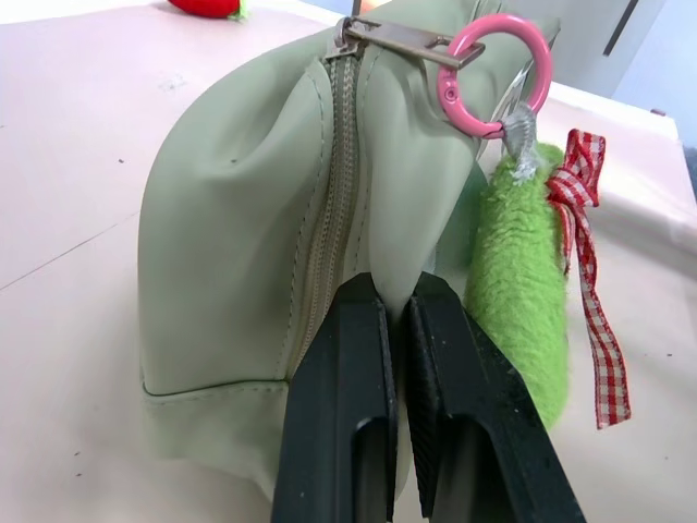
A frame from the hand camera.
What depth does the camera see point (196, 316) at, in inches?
4.1 inches

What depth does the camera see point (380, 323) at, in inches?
2.9 inches

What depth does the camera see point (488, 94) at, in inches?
3.6 inches

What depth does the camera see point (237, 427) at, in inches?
4.7 inches

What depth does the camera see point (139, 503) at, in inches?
6.0 inches

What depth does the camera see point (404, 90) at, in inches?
3.5 inches

